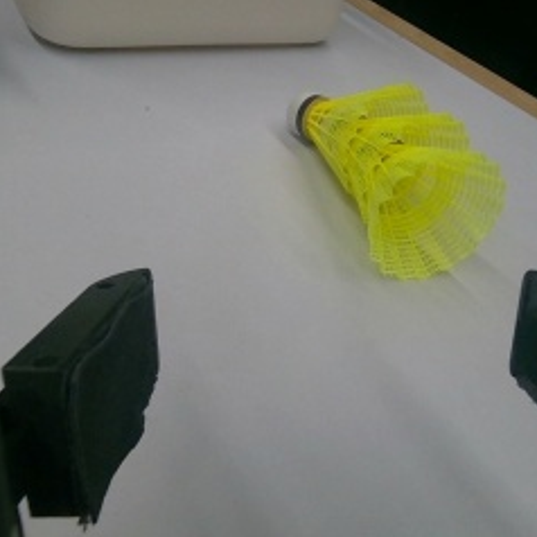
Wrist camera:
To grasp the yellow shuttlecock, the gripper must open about 0.06 m.
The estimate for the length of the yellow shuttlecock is 0.10 m.
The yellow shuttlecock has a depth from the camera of 0.24 m.
